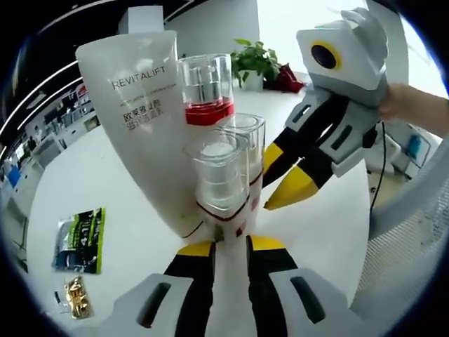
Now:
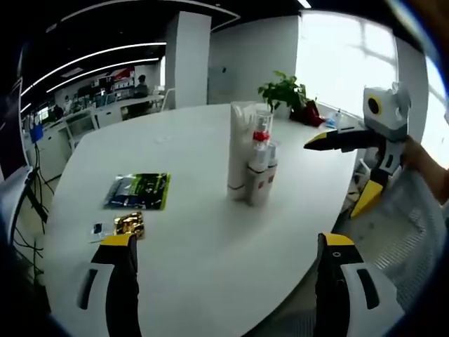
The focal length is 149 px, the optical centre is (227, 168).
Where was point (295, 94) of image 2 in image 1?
[265, 60]
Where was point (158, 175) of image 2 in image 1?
[93, 213]
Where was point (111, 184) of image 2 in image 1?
[56, 234]
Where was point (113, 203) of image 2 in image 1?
[59, 264]
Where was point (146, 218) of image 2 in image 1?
[88, 285]
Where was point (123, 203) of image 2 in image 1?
[66, 264]
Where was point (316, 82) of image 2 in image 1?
[284, 49]
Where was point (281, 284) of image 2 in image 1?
out of view
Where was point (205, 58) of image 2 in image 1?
hidden
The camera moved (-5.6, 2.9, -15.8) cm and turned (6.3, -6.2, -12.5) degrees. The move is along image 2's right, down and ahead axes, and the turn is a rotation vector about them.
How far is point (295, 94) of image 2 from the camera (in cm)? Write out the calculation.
In image 1: (265, 60)
Lens distortion: too large to triangulate
Depth by eye ≈ 84.0 cm
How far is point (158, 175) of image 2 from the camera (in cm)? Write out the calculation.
In image 1: (93, 213)
Lens distortion: too large to triangulate
Depth by eye ≈ 34.6 cm
